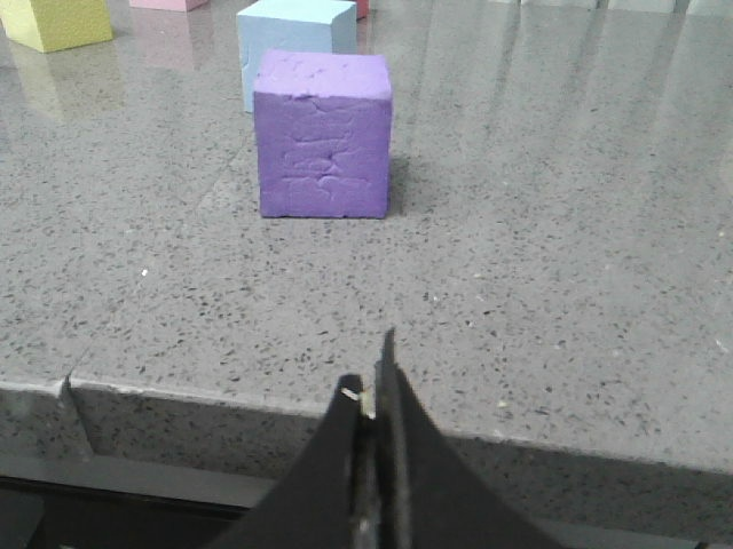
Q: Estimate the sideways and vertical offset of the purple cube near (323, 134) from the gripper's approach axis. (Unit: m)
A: left by 0.021, up by 0.037
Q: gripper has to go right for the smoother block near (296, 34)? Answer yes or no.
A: no
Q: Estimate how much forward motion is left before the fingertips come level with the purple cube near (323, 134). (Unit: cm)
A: 14.7
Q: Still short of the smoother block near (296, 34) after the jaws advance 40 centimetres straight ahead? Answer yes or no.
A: no
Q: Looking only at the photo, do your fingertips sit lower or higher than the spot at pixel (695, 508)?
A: higher
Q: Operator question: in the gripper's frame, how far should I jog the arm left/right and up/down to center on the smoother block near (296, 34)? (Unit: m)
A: left by 0.044, up by 0.079
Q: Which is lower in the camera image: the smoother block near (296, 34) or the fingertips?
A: the fingertips
